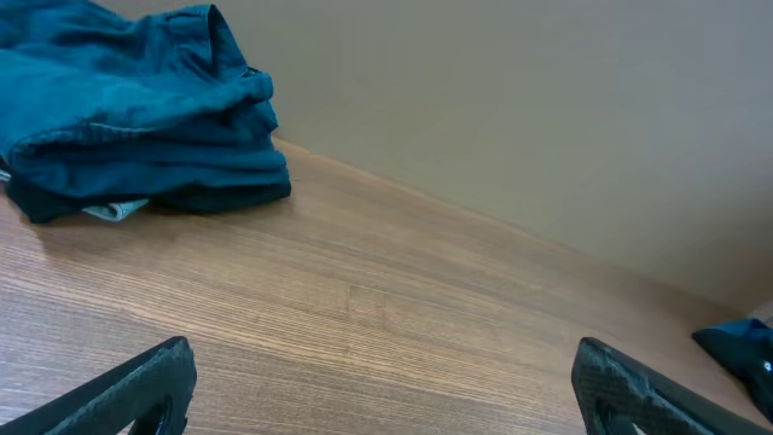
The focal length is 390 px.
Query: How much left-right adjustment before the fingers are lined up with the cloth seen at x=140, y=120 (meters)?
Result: Maybe 0.180 m left.
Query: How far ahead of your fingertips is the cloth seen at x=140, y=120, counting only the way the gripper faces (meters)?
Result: Estimated 0.215 m.
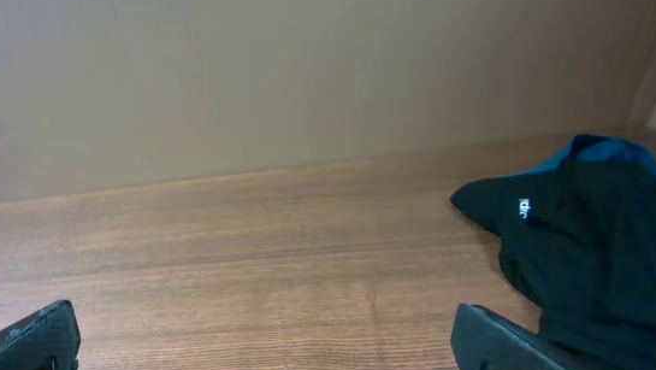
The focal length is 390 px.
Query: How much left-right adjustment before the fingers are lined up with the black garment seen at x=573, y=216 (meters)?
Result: Maybe 0.280 m right.
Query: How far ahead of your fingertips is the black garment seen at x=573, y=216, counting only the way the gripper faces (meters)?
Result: Estimated 0.247 m.
